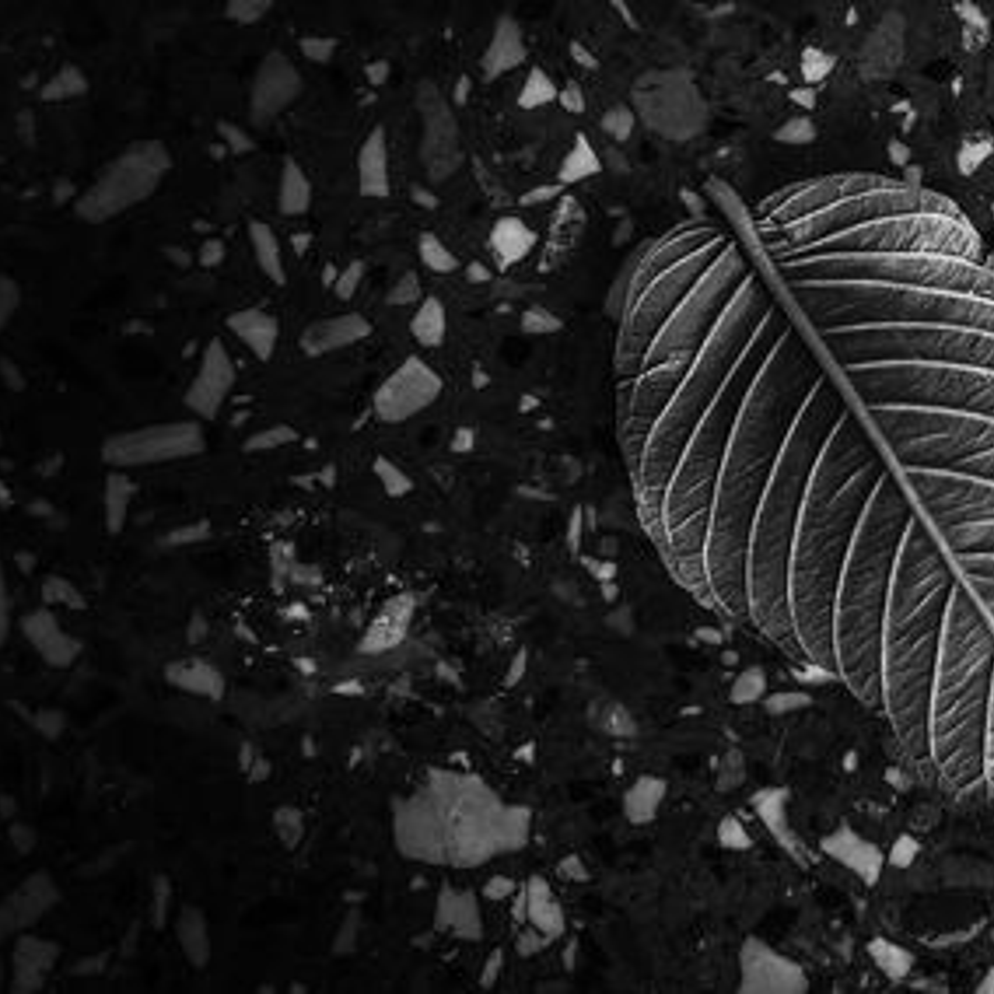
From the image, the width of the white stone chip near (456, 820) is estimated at 1.2 cm.
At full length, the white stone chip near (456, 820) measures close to 1.8 cm.
